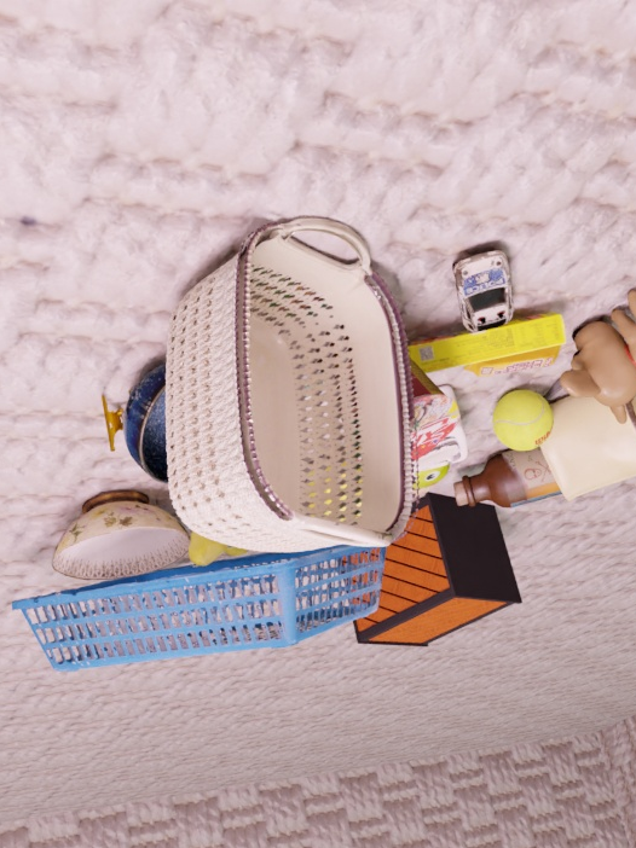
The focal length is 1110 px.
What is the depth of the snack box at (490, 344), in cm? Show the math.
Opposite edges: (414, 364), (567, 334)
Physical size ≈ 14.6 cm
Size in the image = √((567 - 414)² + (364 - 334)²) = 156 px
Depth = focal length · physical size / size in the image = 1110 · 14.6 / 156 = 103.9 cm
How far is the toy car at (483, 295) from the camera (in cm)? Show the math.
Opposite edges: (479, 251), (493, 327)
Physical size ≈ 6.7 cm
Size in the image = √((493 - 479)² + (327 - 251)²) = 77 px
Depth = focal length · physical size / size in the image = 1110 · 6.7 / 77 = 96.6 cm
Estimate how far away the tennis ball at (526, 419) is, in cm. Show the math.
Opposite edges: (523, 388), (523, 451)
Physical size ≈ 6.7 cm
Size in the image = 451 - 388 = 63 px
Depth = focal length · physical size / size in the image = 1110 · 6.7 / 63 = 118.0 cm
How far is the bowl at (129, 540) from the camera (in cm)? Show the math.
Opposite edges: (53, 554), (189, 538)
Physical size ≈ 14.8 cm
Size in the image = √((189 - 53)² + (554 - 538)²) = 137 px
Depth = focal length · physical size / size in the image = 1110 · 14.8 / 137 = 119.9 cm
